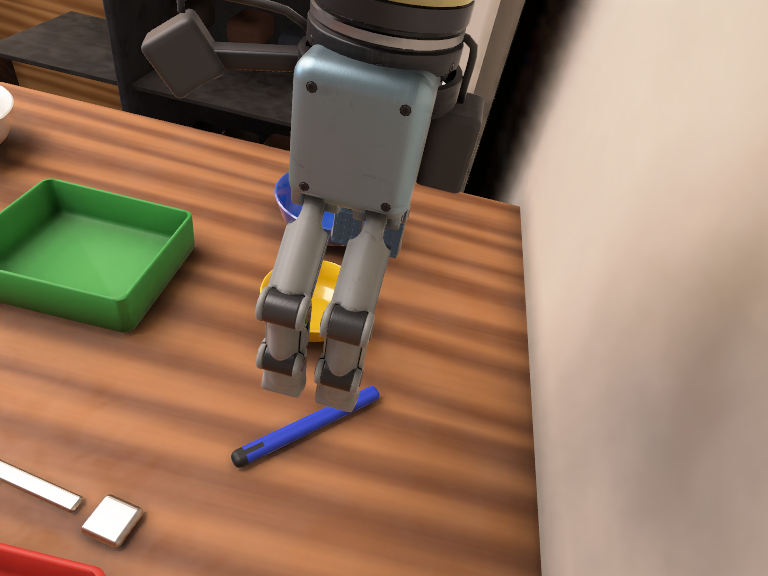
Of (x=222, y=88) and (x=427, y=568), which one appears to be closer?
(x=427, y=568)

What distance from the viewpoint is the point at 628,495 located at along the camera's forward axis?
28.7 centimetres

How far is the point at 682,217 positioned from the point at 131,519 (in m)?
0.398

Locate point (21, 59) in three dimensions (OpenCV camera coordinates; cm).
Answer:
(-95.6, -60.3, 136.5)

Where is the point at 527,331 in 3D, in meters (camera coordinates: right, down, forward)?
(0.154, 0.047, 0.557)

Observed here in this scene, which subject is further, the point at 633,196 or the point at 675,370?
the point at 633,196

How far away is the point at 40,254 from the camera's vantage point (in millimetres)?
511

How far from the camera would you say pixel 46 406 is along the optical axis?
0.403 metres

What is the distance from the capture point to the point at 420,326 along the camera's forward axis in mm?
535

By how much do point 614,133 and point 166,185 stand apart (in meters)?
0.504

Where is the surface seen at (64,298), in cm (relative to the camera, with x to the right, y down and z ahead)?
(-27.4, 0.9, 44.3)

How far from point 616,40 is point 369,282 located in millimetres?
428

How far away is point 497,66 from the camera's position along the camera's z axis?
82.2 centimetres

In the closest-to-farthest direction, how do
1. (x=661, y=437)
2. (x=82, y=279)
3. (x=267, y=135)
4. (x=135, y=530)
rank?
(x=661, y=437) → (x=135, y=530) → (x=82, y=279) → (x=267, y=135)

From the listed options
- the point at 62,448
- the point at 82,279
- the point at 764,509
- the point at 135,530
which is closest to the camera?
the point at 764,509

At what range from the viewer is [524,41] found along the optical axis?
3.578ft

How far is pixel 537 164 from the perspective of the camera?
27.52 inches

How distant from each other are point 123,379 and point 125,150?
37.5cm

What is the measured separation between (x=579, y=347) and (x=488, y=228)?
31.1 centimetres

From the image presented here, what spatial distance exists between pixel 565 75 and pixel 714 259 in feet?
1.582

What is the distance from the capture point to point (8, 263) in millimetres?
496

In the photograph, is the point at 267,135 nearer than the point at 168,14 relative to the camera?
No

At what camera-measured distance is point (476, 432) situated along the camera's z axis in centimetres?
45.3
